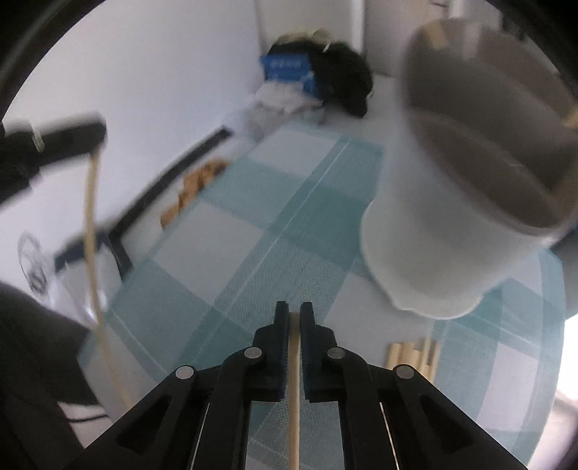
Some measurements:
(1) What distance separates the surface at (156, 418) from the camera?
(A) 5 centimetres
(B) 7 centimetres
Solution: A
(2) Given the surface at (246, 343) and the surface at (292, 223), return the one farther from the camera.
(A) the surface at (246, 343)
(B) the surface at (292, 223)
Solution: B
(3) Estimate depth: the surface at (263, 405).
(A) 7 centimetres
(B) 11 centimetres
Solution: B
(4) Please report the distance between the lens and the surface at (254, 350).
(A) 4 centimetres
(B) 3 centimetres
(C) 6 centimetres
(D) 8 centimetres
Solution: D
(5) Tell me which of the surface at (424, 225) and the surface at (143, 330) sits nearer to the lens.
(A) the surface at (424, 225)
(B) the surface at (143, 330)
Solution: A
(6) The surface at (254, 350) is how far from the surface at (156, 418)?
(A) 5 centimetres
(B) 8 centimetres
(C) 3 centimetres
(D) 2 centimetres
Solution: A
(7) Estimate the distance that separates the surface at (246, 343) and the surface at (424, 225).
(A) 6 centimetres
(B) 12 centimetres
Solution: B
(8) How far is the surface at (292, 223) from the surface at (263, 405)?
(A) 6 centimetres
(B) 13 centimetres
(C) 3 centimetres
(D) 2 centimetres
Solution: B
